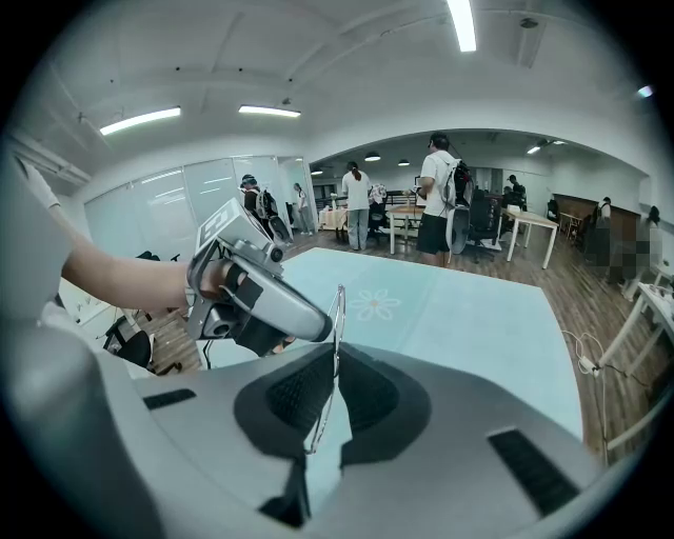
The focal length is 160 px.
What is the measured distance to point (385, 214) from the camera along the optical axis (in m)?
2.892

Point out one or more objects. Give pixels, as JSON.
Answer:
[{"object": "glasses", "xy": [339, 304]}]

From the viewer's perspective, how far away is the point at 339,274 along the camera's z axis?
0.679 m

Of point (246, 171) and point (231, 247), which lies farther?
point (246, 171)

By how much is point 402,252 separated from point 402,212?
0.717 metres

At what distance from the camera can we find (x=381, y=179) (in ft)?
14.322

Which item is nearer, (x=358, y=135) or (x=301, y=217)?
(x=358, y=135)

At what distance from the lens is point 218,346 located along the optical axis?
14.79 inches

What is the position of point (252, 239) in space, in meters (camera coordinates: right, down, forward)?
(-0.098, -0.032, 0.170)

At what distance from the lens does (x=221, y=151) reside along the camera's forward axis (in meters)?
2.584

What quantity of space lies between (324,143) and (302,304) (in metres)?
4.783

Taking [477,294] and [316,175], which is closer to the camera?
[477,294]

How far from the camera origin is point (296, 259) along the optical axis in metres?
0.913

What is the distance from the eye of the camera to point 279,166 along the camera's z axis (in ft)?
12.008

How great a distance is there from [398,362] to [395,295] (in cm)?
45.6

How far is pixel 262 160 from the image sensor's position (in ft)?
10.814

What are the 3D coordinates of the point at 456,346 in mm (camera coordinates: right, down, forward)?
(272, 181, 288)

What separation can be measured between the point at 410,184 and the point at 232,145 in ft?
15.148
